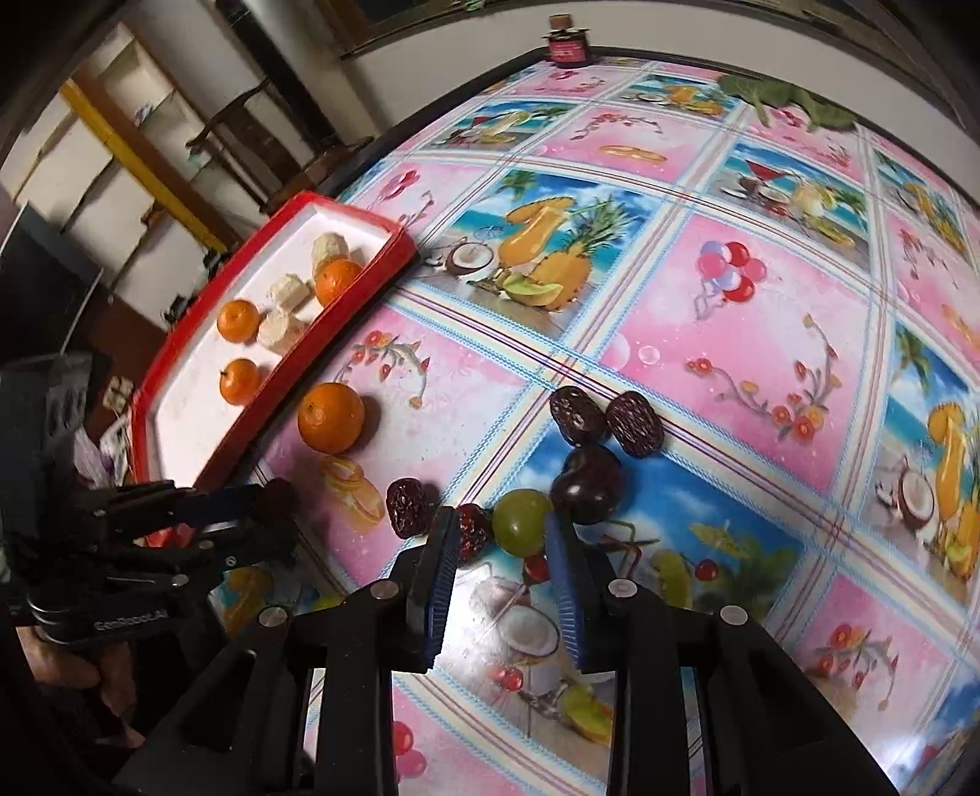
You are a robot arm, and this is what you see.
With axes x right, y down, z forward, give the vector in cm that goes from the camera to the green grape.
(0.7, 3.3, 13.2)
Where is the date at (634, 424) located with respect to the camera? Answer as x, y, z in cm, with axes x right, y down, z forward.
(5.1, 0.1, 13.7)
